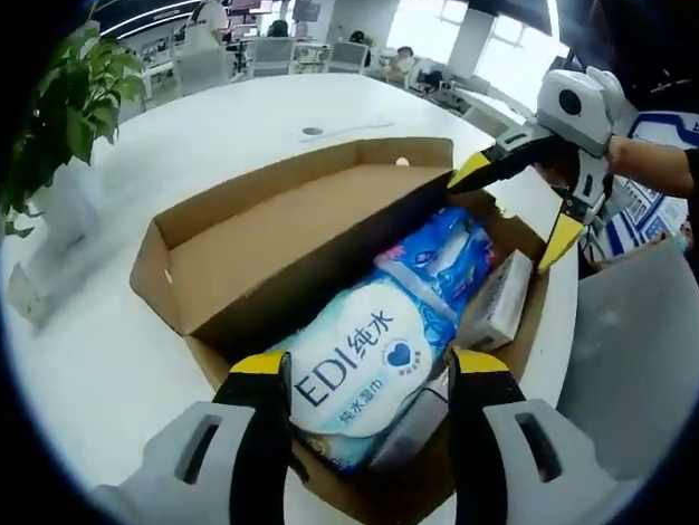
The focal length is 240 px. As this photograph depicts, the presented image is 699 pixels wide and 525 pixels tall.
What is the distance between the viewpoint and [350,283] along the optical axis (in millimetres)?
203

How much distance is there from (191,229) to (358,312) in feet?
0.623

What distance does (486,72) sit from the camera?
2.911 metres

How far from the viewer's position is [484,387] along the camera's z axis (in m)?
0.068

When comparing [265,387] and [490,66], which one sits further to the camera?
[490,66]

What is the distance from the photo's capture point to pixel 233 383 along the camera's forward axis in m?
0.076

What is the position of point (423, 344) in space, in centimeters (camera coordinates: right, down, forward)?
(4.6, 5.3, 13.9)

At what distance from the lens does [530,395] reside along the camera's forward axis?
17.9 centimetres

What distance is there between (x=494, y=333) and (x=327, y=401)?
13.5cm

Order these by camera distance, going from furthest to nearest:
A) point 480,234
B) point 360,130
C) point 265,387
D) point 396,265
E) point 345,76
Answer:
point 345,76 > point 360,130 > point 480,234 > point 396,265 > point 265,387

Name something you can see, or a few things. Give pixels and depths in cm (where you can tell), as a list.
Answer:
- slim white carton (500, 306): 16.8 cm
- open shoe box (275, 244): 15.6 cm
- white table (96, 350)
- lid (297, 232): 16.6 cm
- blue floral packet (444, 264): 18.6 cm
- wet-wipe pack (358, 366): 12.9 cm

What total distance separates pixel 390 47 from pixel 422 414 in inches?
221.70

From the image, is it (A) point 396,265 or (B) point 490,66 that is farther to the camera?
(B) point 490,66

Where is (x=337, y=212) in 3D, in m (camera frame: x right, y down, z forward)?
(-0.009, -0.038, 0.181)

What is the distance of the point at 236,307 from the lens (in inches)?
4.52

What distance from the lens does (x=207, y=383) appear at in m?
0.153

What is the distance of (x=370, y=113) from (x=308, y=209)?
1.618 feet

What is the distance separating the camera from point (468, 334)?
0.189 metres
